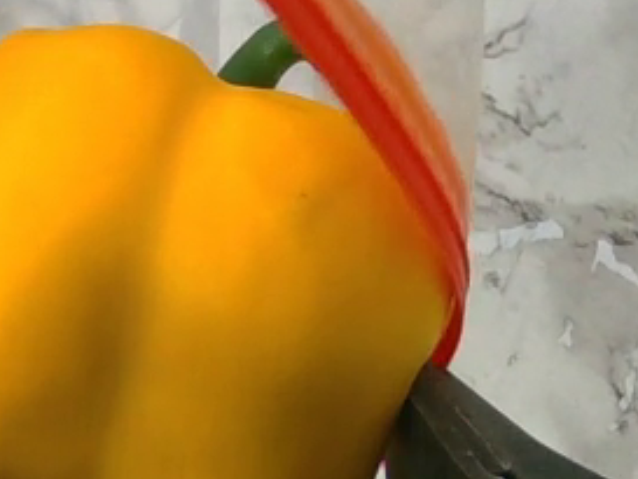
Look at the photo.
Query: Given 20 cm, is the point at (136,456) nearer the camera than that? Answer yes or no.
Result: yes
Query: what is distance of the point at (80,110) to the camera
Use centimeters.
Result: The point at (80,110) sits about 11.2 cm away.
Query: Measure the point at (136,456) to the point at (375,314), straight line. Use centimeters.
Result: Close to 3.2 cm.
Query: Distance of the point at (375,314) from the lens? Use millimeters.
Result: Looks like 118 mm.
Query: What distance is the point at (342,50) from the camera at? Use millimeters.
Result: About 107 mm from the camera.
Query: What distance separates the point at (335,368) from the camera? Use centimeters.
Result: About 11.7 cm from the camera.
